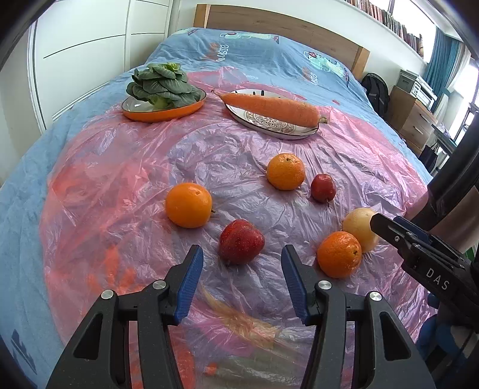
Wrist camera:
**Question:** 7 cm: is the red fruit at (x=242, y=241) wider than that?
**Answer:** nope

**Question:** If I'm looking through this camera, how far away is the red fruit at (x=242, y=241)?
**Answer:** roughly 13.5 cm

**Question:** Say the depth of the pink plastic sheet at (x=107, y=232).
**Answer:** roughly 12.2 cm

